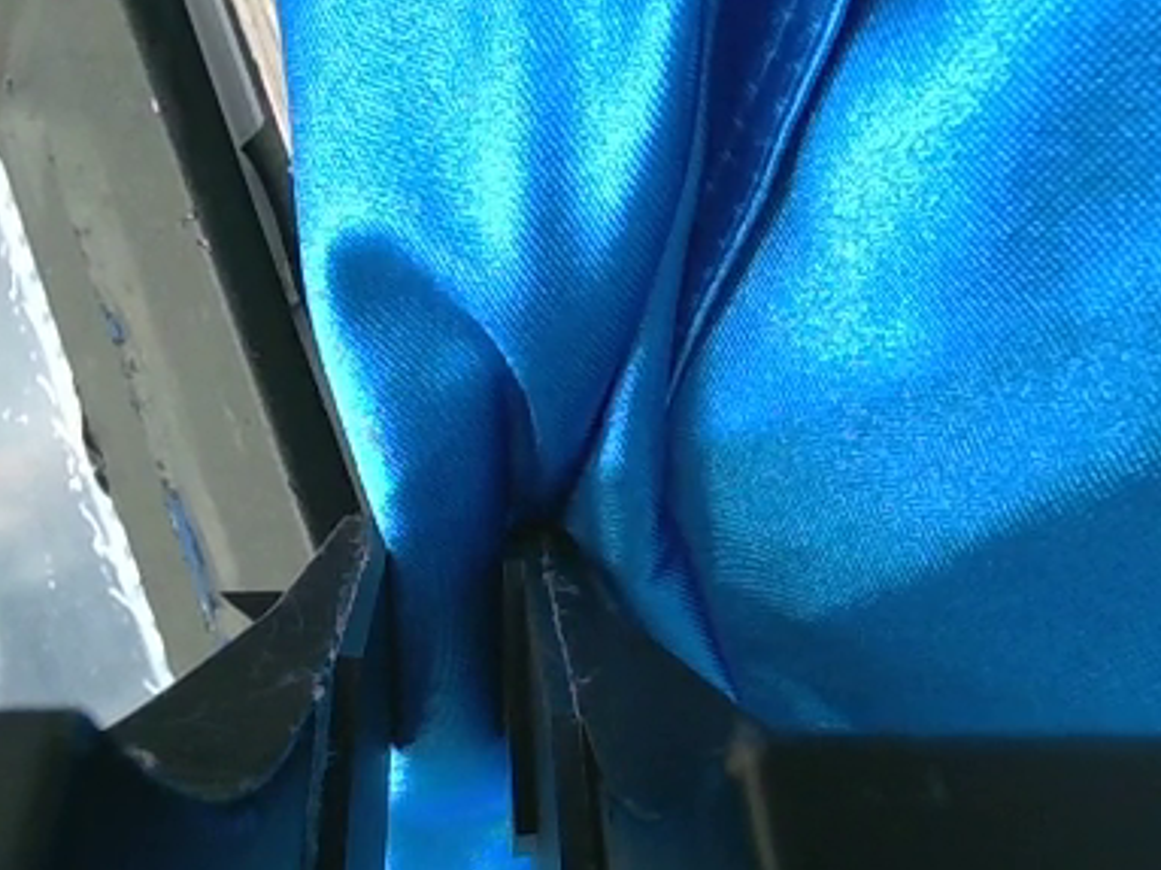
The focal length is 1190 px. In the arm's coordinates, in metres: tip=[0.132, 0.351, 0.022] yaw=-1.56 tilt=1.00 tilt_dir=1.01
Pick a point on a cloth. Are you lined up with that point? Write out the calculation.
Cloth: pixel (877, 119)
Going straight down, the gripper lands at: (549, 525)
Offset right in the image: about 0.045 m
Offset up in the image: about 0.060 m
Image right, in the arm's axes = (cos(yaw), sin(yaw)) = (cos(-1.56), sin(-1.56)) = (0.011, -1.000)
Image up, in the arm's axes = (-sin(yaw), cos(yaw)) = (1.000, 0.011)
Move = offset right * image right + offset up * image up = 0.045 * (0.011, -1.000) + 0.060 * (1.000, 0.011) = (0.060, -0.044) m
New position = tip + move = (0.132, 0.351) + (0.060, -0.044) = (0.192, 0.307) m
Distance to move = sqrt(0.060^2 + (-0.044)^2) = 0.074 m
Lined up (within 0.02 m)? 0.074 >= 0.02, so no
